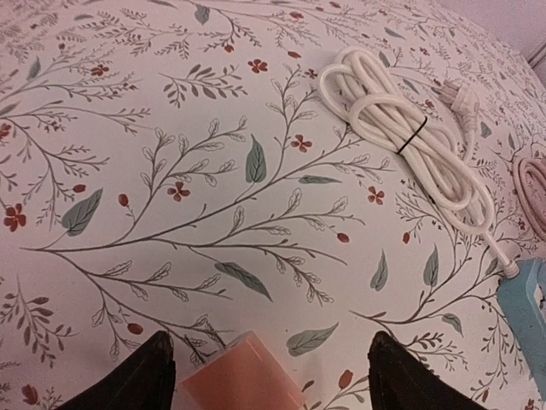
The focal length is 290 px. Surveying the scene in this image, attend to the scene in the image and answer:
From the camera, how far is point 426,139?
189 mm

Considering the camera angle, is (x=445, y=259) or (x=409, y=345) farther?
(x=445, y=259)

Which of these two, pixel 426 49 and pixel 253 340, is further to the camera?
pixel 426 49

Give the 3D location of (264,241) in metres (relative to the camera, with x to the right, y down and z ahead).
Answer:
(-0.003, 0.023, 0.162)

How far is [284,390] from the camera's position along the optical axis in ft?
0.355

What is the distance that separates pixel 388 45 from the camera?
282mm

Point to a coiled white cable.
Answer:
(407, 135)

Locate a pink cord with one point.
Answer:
[533,192]

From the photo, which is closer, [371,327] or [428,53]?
[371,327]

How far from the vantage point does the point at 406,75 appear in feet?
0.864

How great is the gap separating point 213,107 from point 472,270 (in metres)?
0.230

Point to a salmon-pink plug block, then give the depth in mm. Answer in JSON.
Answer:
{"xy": [242, 375], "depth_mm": 107}

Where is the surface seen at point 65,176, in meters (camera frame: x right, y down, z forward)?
(-0.127, -0.015, 0.149)

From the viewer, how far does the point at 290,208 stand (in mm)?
174

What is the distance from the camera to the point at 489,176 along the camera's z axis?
235mm

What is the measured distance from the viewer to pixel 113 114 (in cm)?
17.3

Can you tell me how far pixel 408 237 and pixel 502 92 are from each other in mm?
357

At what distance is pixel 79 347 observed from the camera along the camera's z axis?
116 millimetres

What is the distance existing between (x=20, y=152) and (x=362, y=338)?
25.1cm

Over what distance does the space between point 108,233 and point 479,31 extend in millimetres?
720
